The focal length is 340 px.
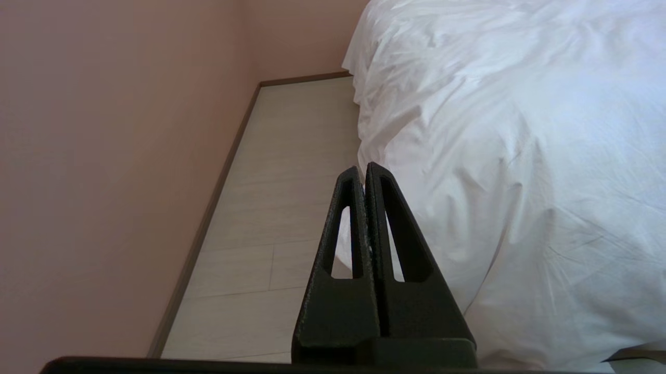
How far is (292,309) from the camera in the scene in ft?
3.046

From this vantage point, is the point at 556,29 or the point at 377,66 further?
the point at 377,66

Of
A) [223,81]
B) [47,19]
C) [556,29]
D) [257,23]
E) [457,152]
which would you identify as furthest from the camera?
[257,23]

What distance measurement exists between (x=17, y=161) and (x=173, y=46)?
765 mm

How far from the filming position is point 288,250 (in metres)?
1.120

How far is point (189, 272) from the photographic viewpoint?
106.3 centimetres

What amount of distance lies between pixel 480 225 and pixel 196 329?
2.595 ft

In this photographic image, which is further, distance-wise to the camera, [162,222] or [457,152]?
[162,222]

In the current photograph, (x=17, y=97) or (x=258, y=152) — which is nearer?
(x=17, y=97)

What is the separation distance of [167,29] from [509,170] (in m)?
1.163

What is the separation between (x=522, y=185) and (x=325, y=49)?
235.6 cm

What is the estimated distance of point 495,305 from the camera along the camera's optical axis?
500 millimetres

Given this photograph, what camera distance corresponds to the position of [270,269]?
105.5cm

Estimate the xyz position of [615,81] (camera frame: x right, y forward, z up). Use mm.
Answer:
(402, 479, 159)

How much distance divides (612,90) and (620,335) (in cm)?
33.9

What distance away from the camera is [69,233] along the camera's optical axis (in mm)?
626

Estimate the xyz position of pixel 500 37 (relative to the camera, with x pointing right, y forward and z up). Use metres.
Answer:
(0.357, 0.721, 0.332)

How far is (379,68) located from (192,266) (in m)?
0.844

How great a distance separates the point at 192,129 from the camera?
4.083 feet

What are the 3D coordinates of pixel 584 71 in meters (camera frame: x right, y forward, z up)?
(0.381, 0.512, 0.184)

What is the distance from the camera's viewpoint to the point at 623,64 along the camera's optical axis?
0.524 metres

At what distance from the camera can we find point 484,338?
0.532m

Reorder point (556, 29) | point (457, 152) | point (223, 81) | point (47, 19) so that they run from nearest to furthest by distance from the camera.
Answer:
point (457, 152) < point (47, 19) < point (556, 29) < point (223, 81)
